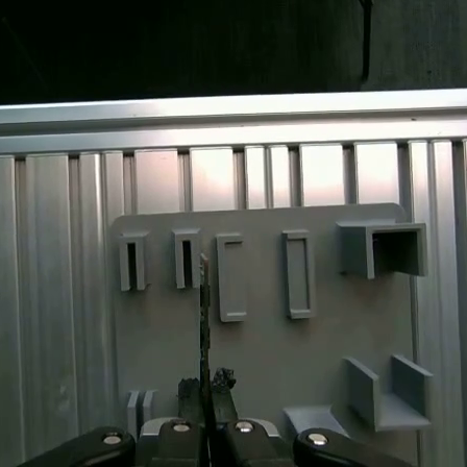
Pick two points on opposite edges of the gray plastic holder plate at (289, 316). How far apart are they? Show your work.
True size ≈ 20.7 cm
Opposite edges: (116, 344), (411, 331)
Size in pixels = √((411 - 116)² + (344 - 331)²) = 295 px
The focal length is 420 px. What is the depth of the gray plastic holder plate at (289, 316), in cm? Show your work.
Distance = focal length · true size / size in pixels = 420 · 20.7 / 295 = 29.5 cm
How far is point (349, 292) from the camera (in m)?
0.288
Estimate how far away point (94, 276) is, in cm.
29.5
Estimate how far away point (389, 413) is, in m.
0.260
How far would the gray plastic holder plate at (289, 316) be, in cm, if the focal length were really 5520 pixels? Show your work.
Distance = focal length · true size / size in pixels = 5520 · 20.7 / 295 = 387.3 cm
